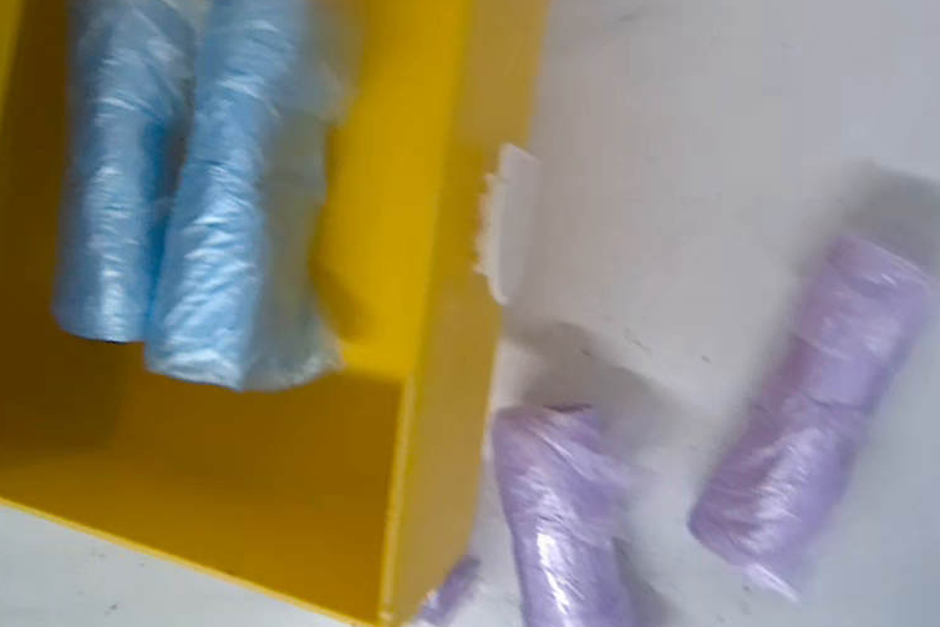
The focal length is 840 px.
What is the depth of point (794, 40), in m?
0.29
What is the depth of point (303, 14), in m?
0.23
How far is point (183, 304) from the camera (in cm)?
23.5
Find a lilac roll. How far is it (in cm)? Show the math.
Location: (770, 497)
Opposite edges: (737, 568), (887, 250)
Apparent size = √((887 - 737)² + (568 - 250)²) = 352 px
Real size ≈ 10.1 cm
Distance = focal length · real size / apparent size = 840 · 10.1 / 352 = 24.1 cm
